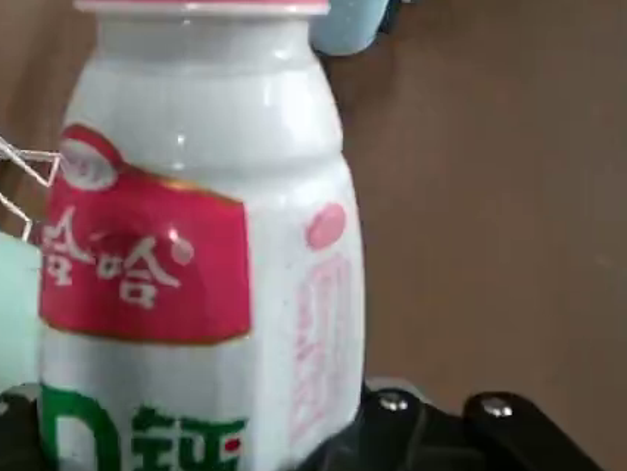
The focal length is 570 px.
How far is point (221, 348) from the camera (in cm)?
8.1
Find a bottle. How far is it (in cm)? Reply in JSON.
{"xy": [203, 225], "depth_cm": 7.9}
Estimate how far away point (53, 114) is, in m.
0.417
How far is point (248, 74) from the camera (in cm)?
8.2
